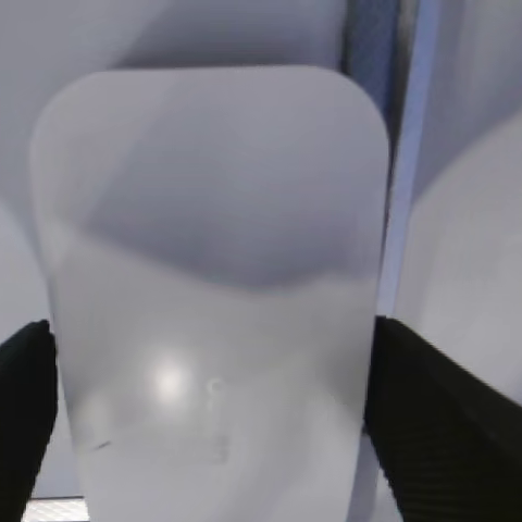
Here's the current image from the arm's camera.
Operator: How much up-down offset separates the white eraser near (212, 250) from the TCP's approach line in the tool frame? In centimeters, please.
Robot: up by 3 cm
Operator: Camera distance of the white eraser near (212, 250)? In centimeters, please.
Robot: 10 cm
